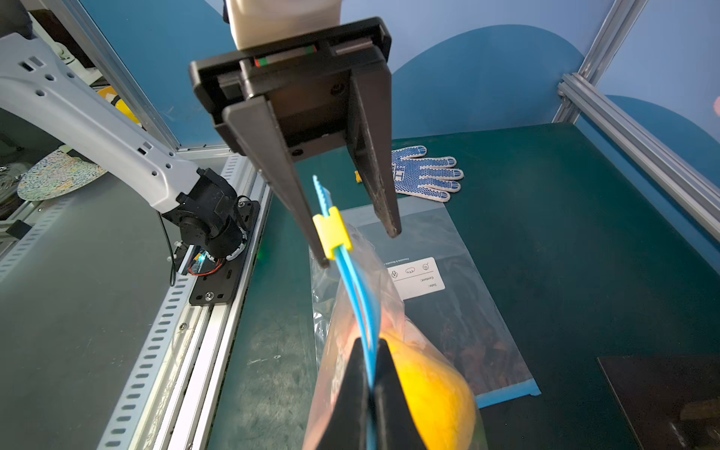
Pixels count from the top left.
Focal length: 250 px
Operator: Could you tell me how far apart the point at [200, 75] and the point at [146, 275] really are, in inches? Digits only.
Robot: 19.5
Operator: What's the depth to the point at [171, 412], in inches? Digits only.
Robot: 12.9
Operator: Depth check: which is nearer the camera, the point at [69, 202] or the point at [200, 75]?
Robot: point at [200, 75]
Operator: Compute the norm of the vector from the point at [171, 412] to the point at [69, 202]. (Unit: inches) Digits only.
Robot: 23.1
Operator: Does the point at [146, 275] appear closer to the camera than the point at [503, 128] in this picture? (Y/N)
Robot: Y
